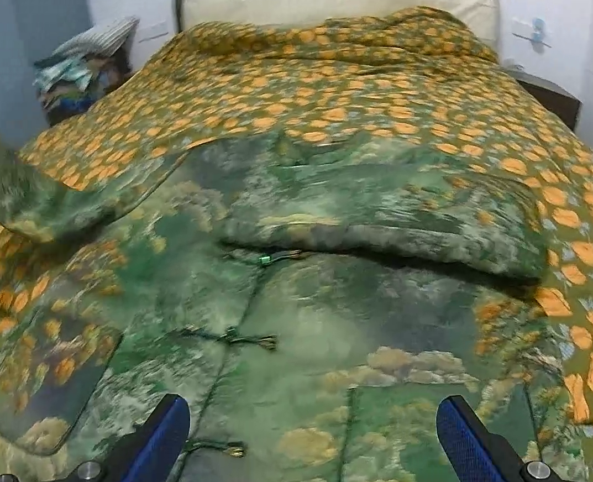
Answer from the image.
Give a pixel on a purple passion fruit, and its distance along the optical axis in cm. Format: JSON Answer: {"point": null, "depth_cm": null}
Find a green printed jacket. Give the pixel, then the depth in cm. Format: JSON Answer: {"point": [306, 367], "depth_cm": 23.5}
